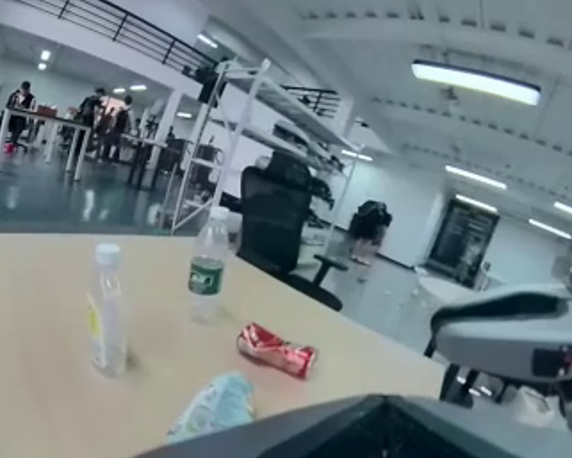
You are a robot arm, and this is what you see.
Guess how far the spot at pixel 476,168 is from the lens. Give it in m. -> The spot at pixel 476,168 sits about 4.20 metres away.
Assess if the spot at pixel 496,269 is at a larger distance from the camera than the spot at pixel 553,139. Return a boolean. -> True
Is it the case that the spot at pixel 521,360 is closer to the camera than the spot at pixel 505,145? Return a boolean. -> True
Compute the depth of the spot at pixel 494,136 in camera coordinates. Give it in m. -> The depth is 2.82 metres.
